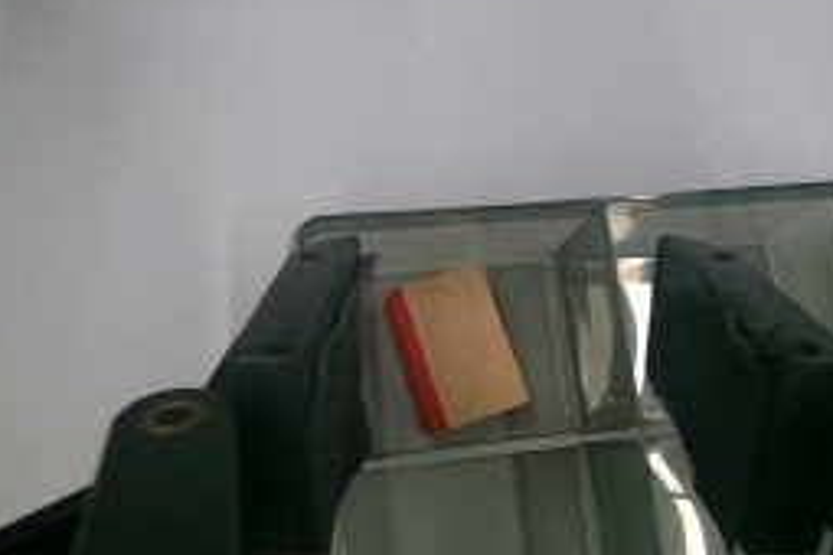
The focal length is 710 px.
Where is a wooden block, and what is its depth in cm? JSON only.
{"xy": [465, 377], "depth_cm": 16.2}
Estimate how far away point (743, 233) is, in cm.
18.8
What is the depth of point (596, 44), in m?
0.21
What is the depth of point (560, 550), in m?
0.17
